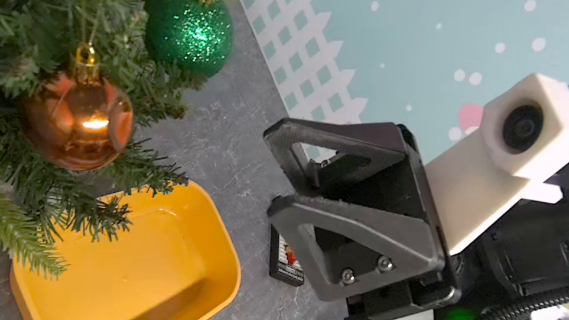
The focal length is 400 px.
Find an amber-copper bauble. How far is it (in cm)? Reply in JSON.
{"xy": [81, 116], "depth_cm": 17.1}
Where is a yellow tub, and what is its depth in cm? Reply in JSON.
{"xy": [140, 285], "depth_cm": 49.4}
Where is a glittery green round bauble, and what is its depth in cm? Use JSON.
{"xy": [187, 27], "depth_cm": 22.8}
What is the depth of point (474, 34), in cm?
67.1
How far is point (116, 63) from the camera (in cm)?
17.3
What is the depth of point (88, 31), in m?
0.16
